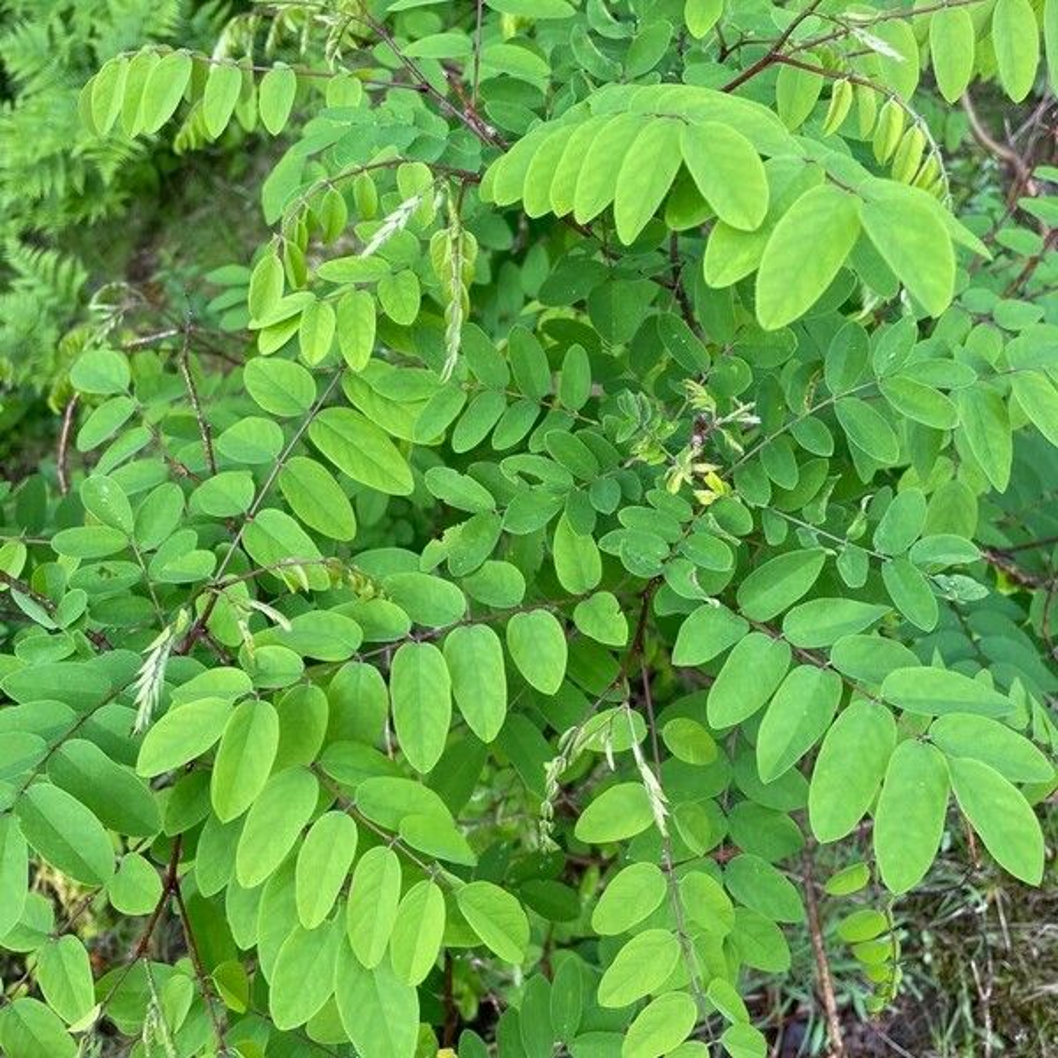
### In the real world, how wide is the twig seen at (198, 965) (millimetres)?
about 3 mm

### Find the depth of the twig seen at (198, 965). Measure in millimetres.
about 557 mm

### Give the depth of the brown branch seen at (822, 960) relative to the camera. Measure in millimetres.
about 652 mm

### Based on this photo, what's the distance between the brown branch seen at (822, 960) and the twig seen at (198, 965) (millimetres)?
about 253 mm

